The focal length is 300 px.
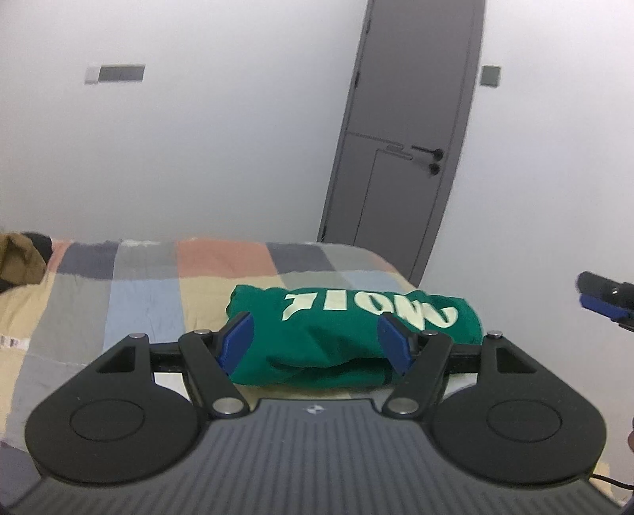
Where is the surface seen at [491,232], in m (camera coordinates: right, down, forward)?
(0.694, -0.095, 1.048)

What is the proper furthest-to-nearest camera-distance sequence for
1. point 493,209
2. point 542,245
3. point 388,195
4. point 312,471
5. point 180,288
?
1. point 388,195
2. point 493,209
3. point 542,245
4. point 180,288
5. point 312,471

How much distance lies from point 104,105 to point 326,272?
1.359 metres

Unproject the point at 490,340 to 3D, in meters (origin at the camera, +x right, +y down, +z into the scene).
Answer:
(0.059, 0.029, 0.087)

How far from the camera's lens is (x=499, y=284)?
1.014 meters

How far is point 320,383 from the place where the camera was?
0.436 m

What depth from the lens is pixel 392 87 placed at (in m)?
1.385

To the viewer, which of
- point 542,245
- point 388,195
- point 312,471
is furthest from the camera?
point 388,195

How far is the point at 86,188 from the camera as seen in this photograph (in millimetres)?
1146

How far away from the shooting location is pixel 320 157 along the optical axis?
1.790 meters

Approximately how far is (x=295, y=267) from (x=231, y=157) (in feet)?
3.321

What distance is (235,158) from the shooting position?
5.022ft

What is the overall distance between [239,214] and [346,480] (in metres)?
1.723

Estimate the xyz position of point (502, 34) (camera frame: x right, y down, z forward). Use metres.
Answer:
(0.803, -0.970, 0.824)

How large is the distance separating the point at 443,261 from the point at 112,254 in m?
1.269

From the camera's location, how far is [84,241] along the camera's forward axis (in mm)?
1237

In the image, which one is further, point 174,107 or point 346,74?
point 346,74

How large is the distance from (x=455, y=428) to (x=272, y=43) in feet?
5.849

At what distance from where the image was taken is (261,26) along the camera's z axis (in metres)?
1.243

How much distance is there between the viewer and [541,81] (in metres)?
0.740

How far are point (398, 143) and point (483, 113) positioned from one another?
0.495 metres

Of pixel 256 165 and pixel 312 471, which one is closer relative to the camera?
pixel 312 471

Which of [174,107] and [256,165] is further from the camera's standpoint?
[256,165]
